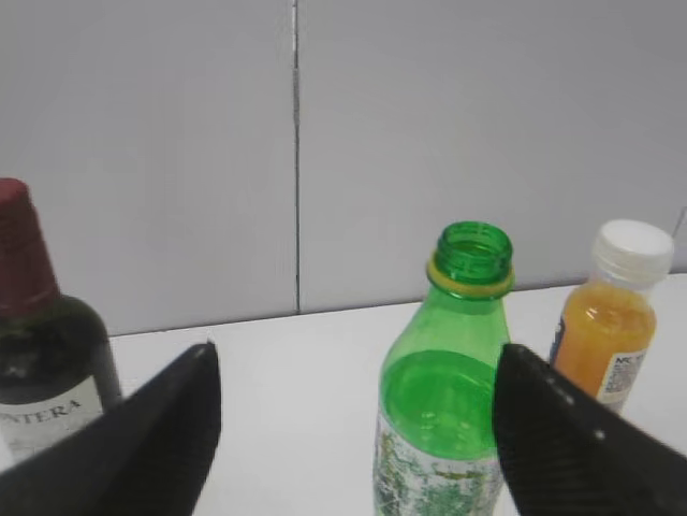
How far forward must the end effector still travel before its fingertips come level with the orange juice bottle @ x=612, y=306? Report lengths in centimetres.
About 19.0cm.

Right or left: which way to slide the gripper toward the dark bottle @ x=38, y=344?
Left.

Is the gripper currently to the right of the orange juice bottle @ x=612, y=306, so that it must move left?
No.

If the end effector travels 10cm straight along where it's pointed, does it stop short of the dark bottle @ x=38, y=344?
Yes.

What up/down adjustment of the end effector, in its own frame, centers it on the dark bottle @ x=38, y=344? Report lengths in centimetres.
Down by 6.9cm.

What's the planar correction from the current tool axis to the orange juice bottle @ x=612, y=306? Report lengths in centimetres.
Right by 15.9cm; down by 7.8cm.

